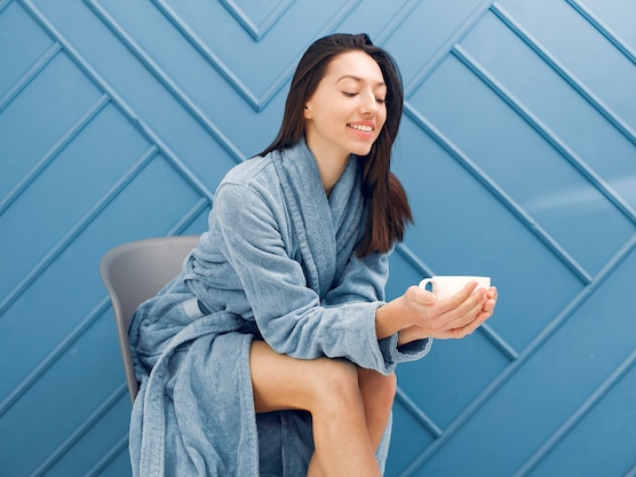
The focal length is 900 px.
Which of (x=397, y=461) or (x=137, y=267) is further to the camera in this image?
(x=397, y=461)

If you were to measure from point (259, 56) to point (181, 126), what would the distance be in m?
0.27

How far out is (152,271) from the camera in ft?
6.69

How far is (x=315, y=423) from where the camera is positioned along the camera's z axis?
1.58 metres

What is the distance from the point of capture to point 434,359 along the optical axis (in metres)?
2.38

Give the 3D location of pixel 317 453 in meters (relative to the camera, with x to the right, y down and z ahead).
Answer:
(0.00, 0.38, 1.58)

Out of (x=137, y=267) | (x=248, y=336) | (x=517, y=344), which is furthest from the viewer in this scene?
(x=517, y=344)

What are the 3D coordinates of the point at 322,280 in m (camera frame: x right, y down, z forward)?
(0.01, 0.08, 1.80)

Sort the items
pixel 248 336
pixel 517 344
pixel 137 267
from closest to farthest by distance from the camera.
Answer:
pixel 248 336
pixel 137 267
pixel 517 344

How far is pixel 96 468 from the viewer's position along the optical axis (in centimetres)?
229

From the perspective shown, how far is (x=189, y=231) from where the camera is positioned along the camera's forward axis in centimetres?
232

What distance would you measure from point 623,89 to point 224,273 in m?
1.25

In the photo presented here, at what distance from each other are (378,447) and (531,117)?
1013 mm

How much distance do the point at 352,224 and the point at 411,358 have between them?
12.8 inches

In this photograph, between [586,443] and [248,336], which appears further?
[586,443]

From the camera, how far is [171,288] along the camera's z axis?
1.87m

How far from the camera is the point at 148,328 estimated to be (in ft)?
5.95

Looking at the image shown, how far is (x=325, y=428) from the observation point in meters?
1.56

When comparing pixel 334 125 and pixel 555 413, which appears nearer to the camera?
pixel 334 125

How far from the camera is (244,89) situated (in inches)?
90.1

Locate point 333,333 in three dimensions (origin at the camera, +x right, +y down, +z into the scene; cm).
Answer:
(3, 17, 159)

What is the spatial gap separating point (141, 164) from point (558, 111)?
109 centimetres

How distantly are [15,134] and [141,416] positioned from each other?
94cm
